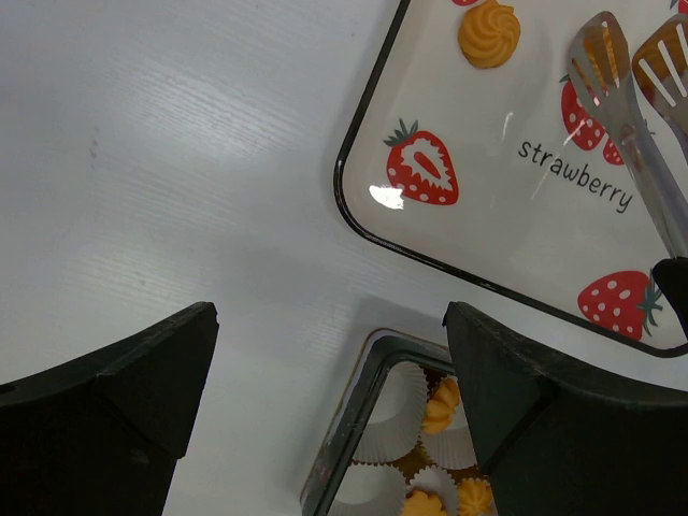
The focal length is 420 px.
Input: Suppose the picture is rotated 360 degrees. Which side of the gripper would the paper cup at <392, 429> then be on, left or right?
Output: Right
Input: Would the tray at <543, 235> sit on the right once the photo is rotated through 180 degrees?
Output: No
